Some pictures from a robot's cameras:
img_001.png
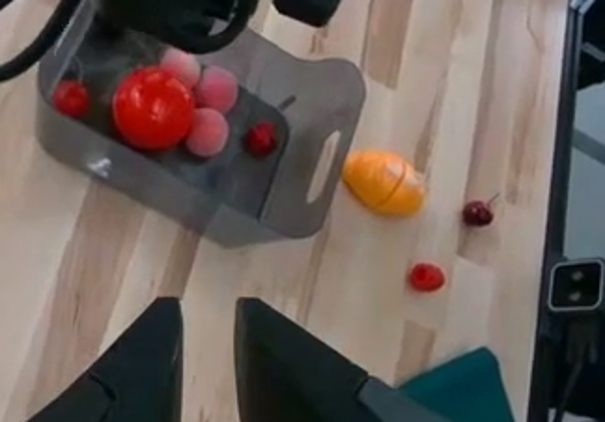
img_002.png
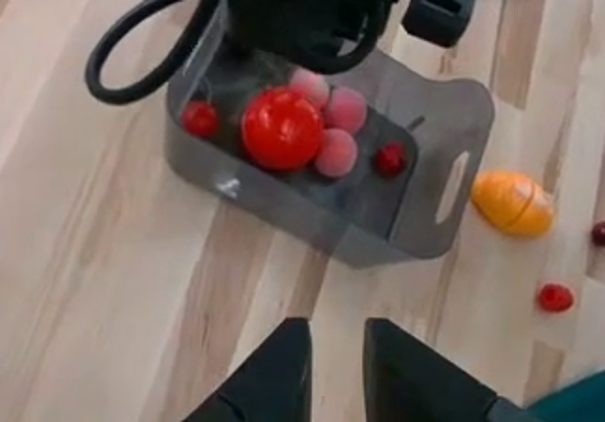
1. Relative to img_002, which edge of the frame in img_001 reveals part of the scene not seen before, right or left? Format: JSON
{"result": "right"}
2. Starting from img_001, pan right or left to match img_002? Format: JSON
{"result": "left"}
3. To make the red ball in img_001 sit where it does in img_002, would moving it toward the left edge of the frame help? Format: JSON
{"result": "no"}
